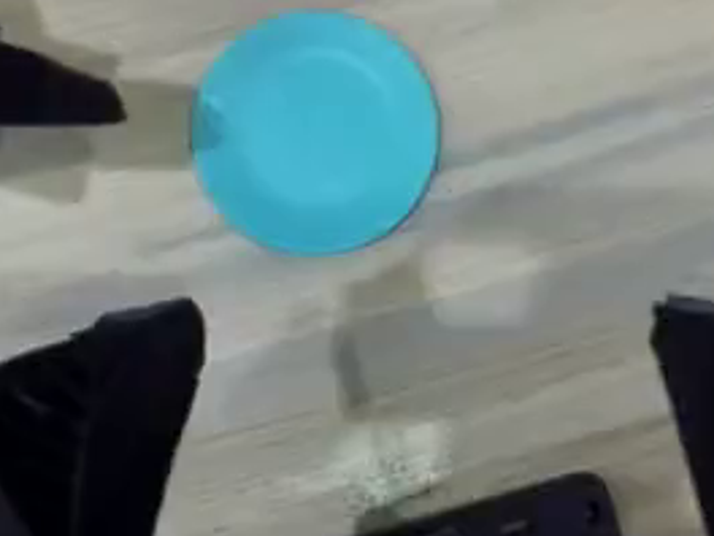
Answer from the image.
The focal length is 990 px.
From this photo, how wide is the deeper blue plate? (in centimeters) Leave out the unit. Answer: 11.5
